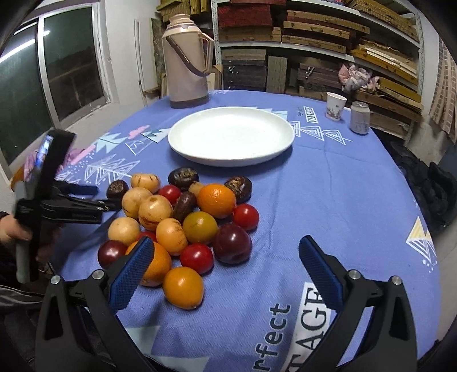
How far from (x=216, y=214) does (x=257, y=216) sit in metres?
0.046

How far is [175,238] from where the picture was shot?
0.164 meters

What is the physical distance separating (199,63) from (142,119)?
285 mm

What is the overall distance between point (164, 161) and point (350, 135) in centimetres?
49.2

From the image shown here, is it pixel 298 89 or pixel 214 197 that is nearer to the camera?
pixel 214 197

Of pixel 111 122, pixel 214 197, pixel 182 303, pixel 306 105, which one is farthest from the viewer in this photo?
pixel 111 122

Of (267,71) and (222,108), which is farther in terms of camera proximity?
(267,71)

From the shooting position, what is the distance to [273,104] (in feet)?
1.839

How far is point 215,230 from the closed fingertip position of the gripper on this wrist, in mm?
52

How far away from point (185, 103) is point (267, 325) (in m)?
0.664

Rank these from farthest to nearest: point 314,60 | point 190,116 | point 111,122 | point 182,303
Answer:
1. point 111,122
2. point 314,60
3. point 190,116
4. point 182,303

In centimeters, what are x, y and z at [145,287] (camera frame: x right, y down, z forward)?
(-8.3, 10.3, 14.9)

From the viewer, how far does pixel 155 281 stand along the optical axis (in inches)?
5.43

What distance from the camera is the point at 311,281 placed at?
5.77 inches

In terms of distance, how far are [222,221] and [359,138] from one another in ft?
1.497

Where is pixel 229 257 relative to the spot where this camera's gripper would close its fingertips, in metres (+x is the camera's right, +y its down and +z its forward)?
(0.002, 0.030, 0.029)

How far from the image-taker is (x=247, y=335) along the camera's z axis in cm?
11.2

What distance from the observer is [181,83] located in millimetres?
531

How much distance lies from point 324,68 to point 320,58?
4.02 inches

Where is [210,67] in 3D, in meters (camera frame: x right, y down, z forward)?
(-0.056, -0.447, 0.535)

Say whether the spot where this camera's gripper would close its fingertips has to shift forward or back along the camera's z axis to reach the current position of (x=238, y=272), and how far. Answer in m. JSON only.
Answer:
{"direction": "forward", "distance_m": 0.034}

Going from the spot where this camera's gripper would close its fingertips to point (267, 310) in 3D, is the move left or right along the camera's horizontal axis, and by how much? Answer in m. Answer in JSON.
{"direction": "right", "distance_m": 0.038}

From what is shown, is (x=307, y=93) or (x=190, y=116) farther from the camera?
(x=307, y=93)

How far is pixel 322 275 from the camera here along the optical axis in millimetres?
72

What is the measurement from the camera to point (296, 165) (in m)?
0.290

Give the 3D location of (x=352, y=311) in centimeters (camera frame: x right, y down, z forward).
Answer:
(4.8, 4.6, 4.1)

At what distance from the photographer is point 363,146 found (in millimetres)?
340
